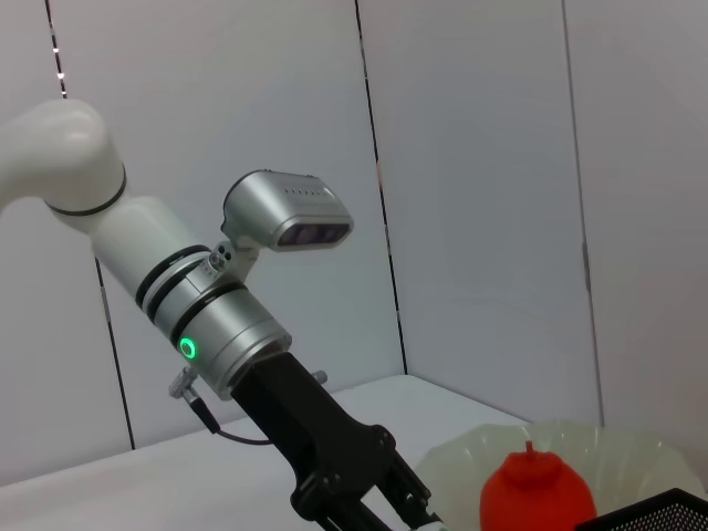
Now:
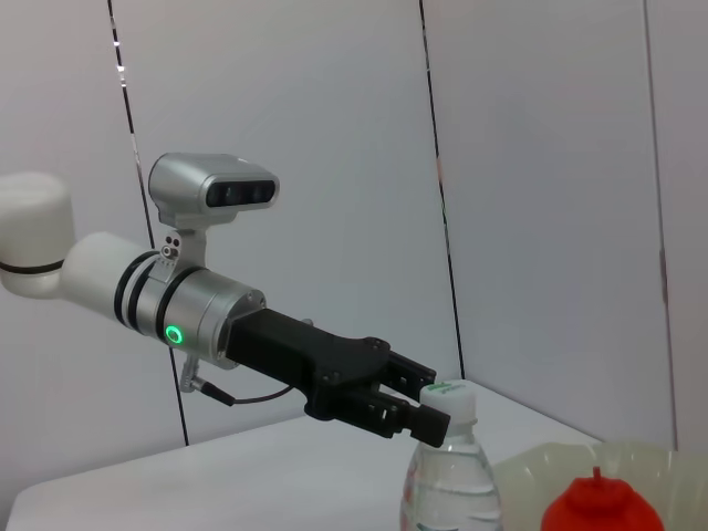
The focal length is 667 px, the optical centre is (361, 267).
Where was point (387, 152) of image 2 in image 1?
[328, 156]
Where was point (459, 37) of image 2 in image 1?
[395, 46]
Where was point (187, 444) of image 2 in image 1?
[133, 447]
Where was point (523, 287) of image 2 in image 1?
[460, 283]
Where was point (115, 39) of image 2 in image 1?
[54, 45]
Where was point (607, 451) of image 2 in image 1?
[539, 432]
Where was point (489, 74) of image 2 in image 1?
[424, 82]
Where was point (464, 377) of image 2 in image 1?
[407, 372]
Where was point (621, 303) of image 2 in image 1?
[549, 294]
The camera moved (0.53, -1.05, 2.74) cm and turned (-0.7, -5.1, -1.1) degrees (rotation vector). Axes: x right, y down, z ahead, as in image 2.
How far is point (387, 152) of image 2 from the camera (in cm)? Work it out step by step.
In image 1: (328, 156)
Lens distortion: small
Corrected for the turn = (328, 156) rotated by (0.7, 5.1, 1.1) degrees = (390, 148)
Disparity in y = 148 − 152 = -4 px, too small to triangulate
Depth ≈ 92.6 cm
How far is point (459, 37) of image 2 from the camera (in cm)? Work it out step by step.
In image 1: (395, 46)
Lens distortion: small
Corrected for the turn = (395, 46) rotated by (0.7, 5.1, 1.1) degrees = (460, 36)
Disparity in x = 460 − 459 = 1 px, too small to triangulate
Depth ≈ 84.7 cm
